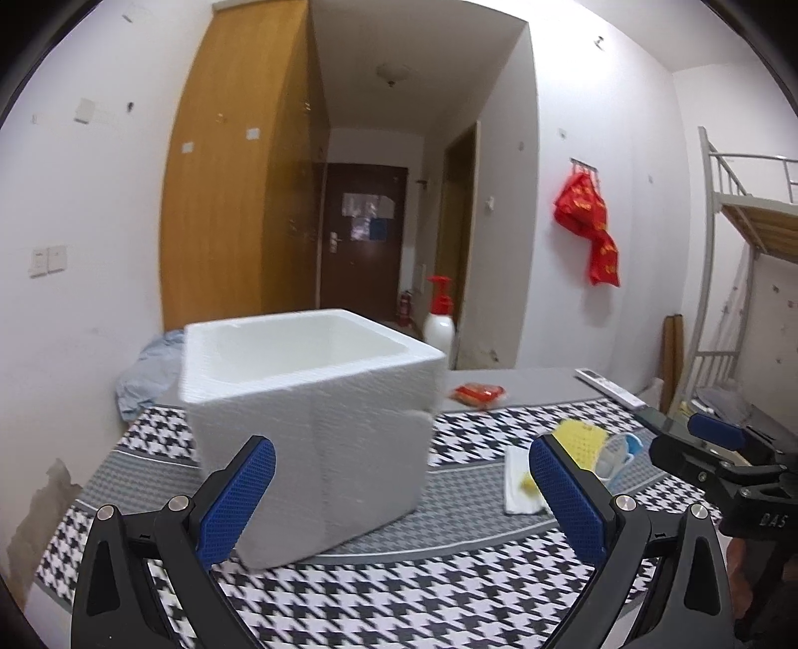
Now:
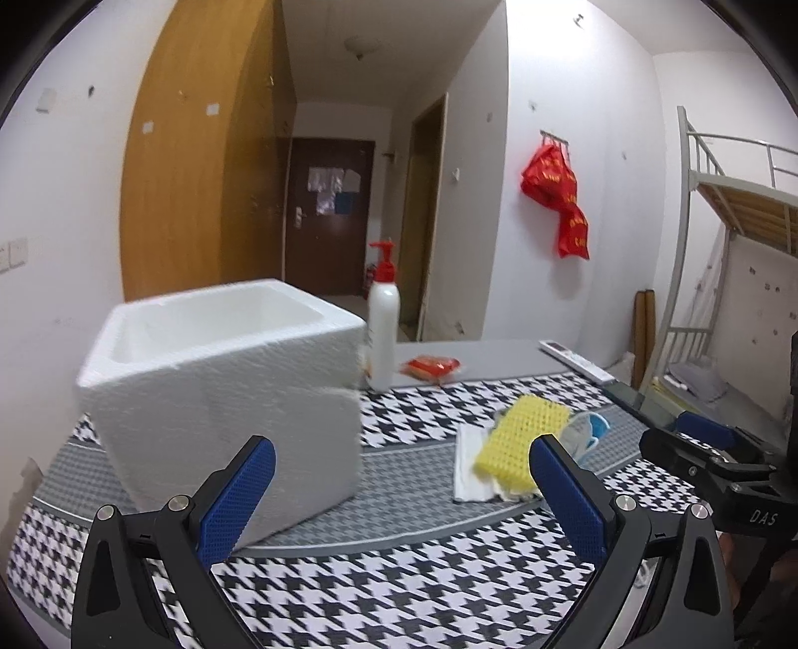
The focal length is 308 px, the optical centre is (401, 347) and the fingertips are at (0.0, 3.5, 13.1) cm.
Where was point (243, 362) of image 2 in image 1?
[347, 386]
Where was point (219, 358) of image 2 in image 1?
[327, 382]
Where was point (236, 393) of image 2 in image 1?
[337, 413]
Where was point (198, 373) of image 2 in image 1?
[308, 395]
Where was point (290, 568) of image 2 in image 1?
[359, 574]
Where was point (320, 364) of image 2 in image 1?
[408, 390]
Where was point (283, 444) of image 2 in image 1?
[368, 460]
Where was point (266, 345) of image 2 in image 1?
[368, 372]
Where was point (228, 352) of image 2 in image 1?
[335, 377]
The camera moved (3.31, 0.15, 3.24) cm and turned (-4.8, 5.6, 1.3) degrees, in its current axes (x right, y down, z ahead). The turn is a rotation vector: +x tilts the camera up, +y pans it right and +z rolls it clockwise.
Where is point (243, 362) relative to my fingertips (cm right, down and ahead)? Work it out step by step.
Match in image 1: (347, 386)
Lens distortion: too large to triangulate
Depth by eye ≈ 14.4 cm
Right of the camera ≈ -8.1 cm
Down from the camera ≈ 0.8 cm
Offset = (right, down, depth) - fingertips = (-8.1, 0.8, 14.4) - (0.0, 3.5, 13.1) = (-8.1, -2.7, 1.3) cm
Between the fingers? no
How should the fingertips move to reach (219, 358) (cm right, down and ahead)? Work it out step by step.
Match in image 1: (327, 382)
Lens distortion: too large to triangulate
Depth by eye ≈ 13.3 cm
Right of the camera ≈ -9.0 cm
Down from the camera ≈ 0.5 cm
Offset = (right, down, depth) - fingertips = (-9.0, 0.5, 13.3) - (0.0, 3.5, 13.1) = (-9.0, -3.0, 0.2) cm
Between the fingers? no
